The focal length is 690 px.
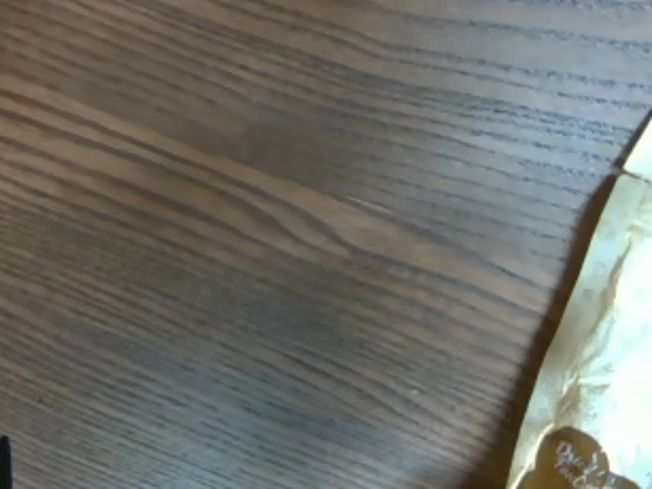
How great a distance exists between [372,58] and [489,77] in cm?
3.7

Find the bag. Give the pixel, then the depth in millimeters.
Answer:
(644, 319), 199 millimeters

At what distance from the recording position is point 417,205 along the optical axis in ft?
0.727

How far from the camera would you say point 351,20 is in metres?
0.214

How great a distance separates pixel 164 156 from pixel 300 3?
66mm

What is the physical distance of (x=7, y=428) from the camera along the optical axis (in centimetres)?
24.9

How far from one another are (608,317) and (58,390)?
184 millimetres

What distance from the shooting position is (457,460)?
23.5 cm

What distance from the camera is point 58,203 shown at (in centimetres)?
23.3

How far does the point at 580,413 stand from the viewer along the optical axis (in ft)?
0.659

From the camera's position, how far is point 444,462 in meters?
0.236

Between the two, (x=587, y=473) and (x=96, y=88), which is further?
(x=96, y=88)

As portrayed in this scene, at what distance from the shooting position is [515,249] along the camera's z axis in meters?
0.221

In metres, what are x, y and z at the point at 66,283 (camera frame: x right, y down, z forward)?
(-0.089, 0.013, 0.238)

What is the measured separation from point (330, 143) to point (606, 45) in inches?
3.55

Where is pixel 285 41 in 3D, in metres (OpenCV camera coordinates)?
(-0.013, -0.065, 0.217)

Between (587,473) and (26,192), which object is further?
(26,192)
